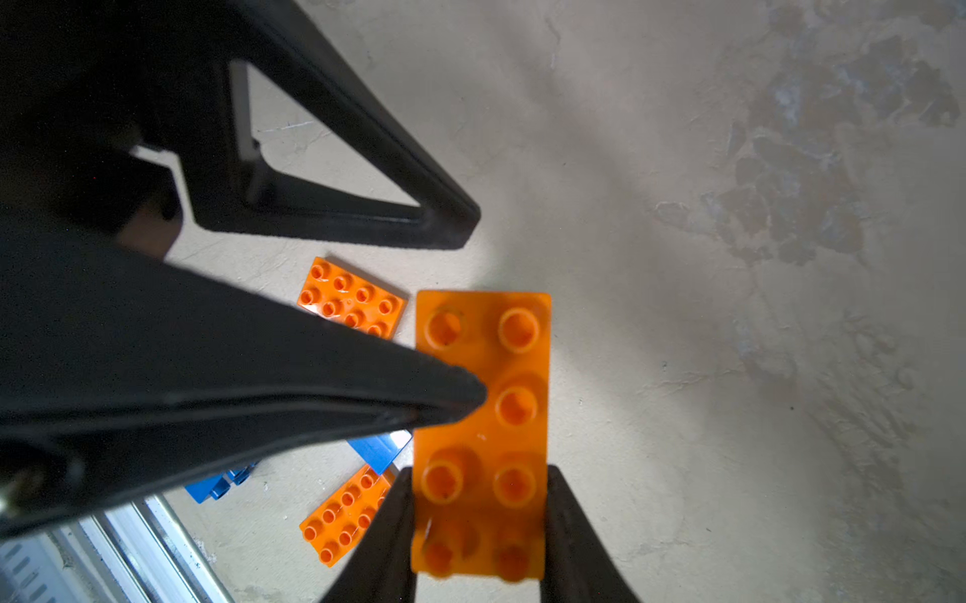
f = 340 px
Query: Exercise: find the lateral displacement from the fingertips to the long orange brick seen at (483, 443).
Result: 1 millimetre to the right
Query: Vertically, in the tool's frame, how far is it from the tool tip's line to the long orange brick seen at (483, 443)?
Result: 21 millimetres up
